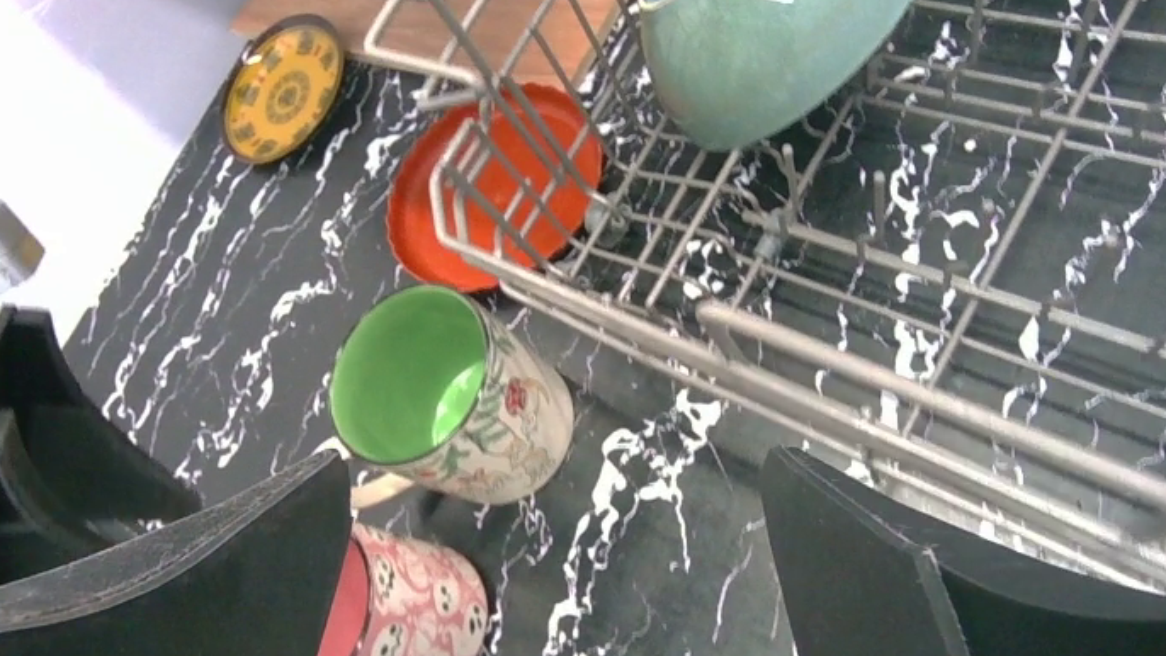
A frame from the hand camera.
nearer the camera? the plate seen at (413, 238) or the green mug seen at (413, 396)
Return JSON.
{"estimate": "green mug"}

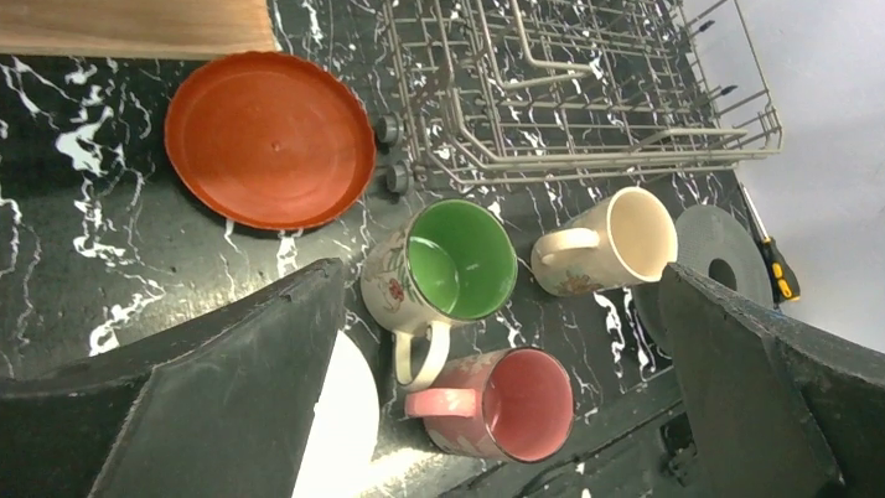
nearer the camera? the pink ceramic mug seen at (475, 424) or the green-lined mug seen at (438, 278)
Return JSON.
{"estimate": "pink ceramic mug"}

